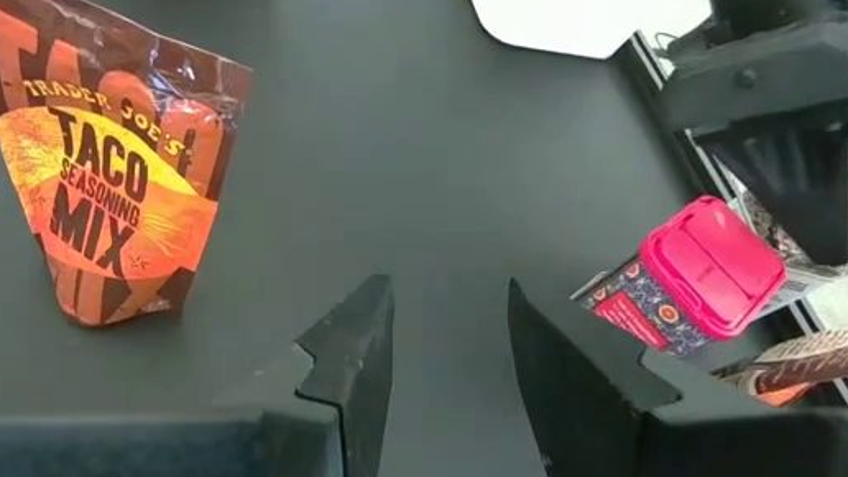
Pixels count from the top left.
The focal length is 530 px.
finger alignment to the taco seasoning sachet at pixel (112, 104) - Left 90 mm, then up 30 mm.
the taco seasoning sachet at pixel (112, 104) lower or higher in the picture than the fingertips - Higher.
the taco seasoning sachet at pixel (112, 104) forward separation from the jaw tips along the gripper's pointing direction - 51 mm.
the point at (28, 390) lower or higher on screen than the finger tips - Lower.
